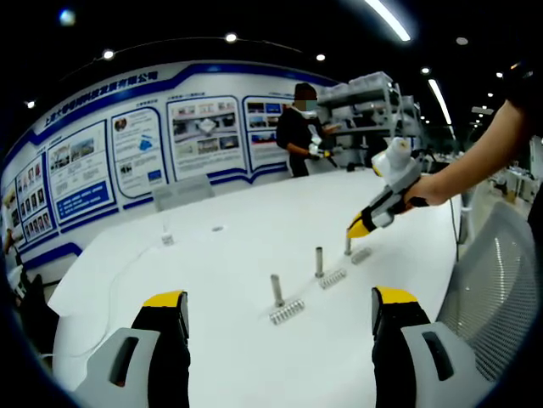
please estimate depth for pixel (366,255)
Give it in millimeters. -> ~331 millimeters.
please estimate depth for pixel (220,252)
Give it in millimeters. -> ~426 millimeters.
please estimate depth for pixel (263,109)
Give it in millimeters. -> ~2308 millimeters.
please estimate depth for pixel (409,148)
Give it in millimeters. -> ~209 millimeters.
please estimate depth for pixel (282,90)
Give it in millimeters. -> ~2383 millimeters.
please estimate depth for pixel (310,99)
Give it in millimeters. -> ~1399 millimeters.
